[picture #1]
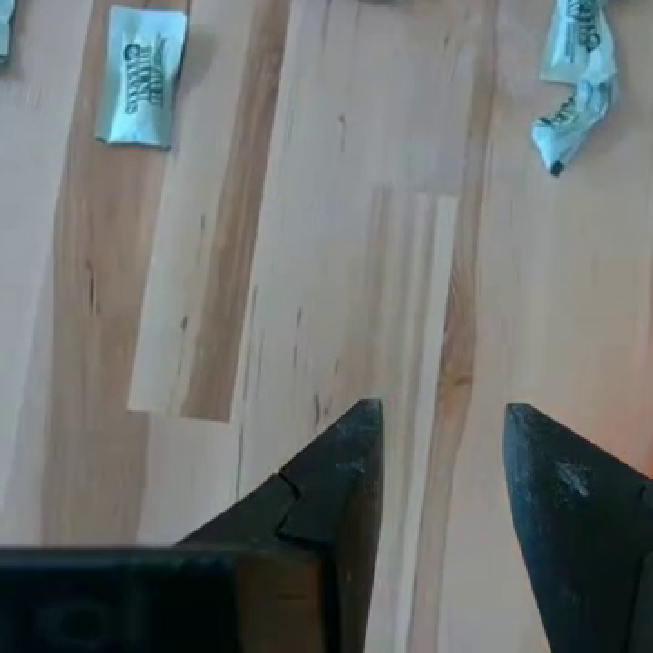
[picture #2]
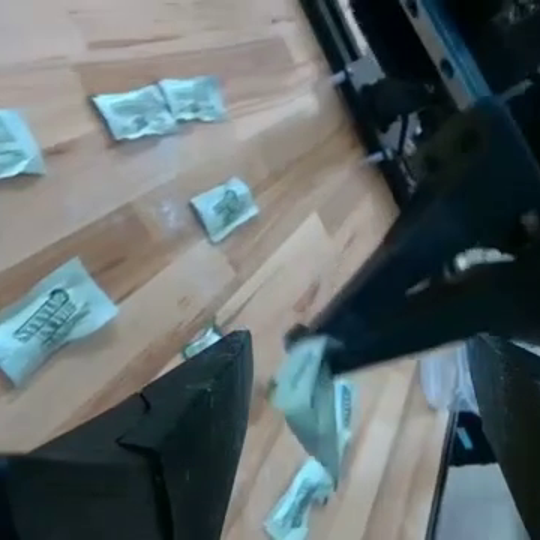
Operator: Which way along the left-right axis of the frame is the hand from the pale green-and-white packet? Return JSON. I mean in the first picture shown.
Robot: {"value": "right"}
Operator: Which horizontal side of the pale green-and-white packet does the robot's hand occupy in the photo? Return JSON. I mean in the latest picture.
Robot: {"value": "right"}
